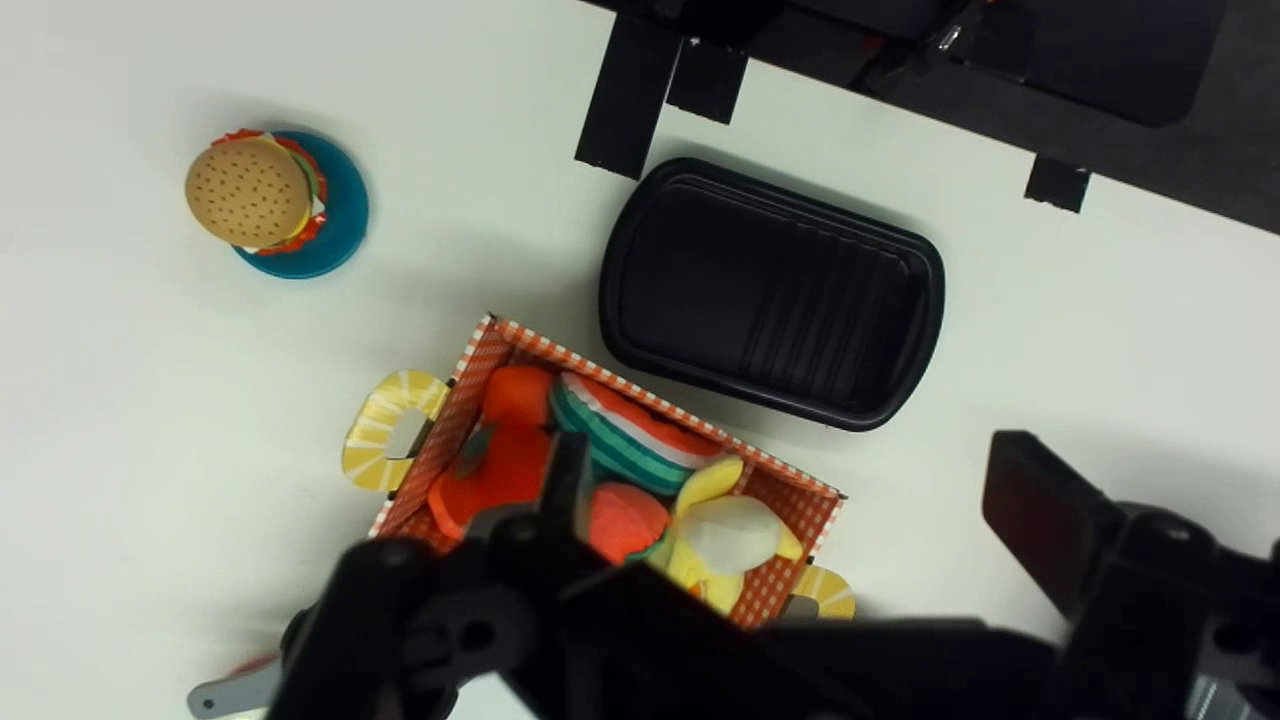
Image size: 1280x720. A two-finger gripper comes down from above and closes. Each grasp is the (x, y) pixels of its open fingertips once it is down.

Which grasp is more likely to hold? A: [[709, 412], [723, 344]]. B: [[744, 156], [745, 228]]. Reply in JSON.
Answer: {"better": "B", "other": "blocked"}

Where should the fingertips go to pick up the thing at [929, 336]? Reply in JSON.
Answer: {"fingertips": [[789, 234], [805, 185]]}

